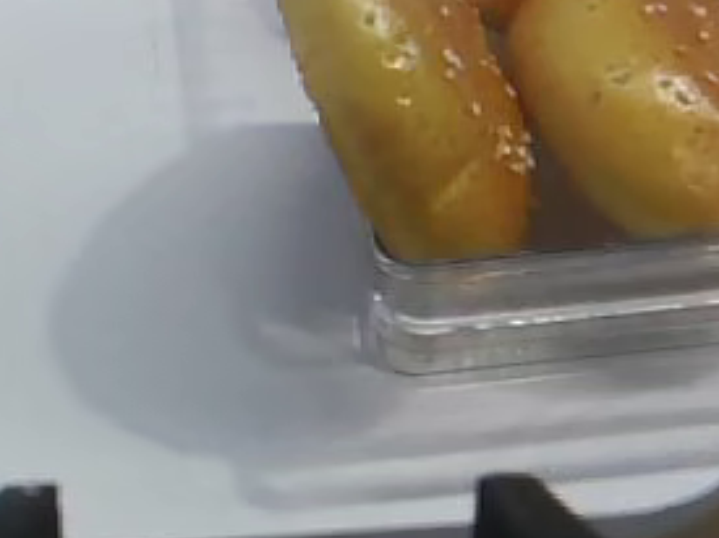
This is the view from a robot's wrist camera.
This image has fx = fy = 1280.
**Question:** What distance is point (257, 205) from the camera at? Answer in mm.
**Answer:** approx. 341 mm

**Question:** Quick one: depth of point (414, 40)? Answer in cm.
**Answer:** approx. 25.8 cm

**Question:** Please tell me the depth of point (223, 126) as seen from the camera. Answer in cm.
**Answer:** approx. 36.0 cm

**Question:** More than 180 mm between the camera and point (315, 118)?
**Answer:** yes

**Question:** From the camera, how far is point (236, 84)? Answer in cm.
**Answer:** approx. 37.1 cm

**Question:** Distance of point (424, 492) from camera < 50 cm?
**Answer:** yes

